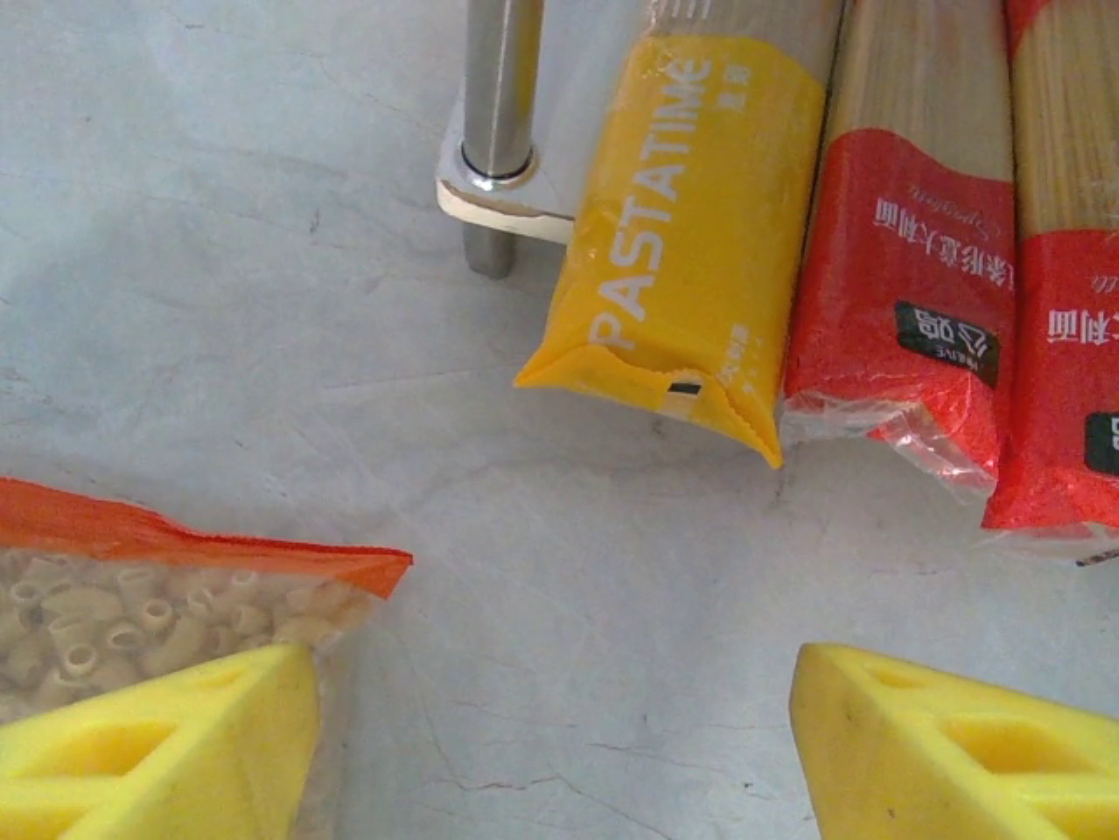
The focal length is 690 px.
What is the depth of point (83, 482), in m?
0.26
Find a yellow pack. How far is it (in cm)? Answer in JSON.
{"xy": [674, 293], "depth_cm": 20.4}
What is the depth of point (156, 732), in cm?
6.9
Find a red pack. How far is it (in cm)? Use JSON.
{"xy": [903, 322], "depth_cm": 20.8}
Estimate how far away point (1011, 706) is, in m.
0.07
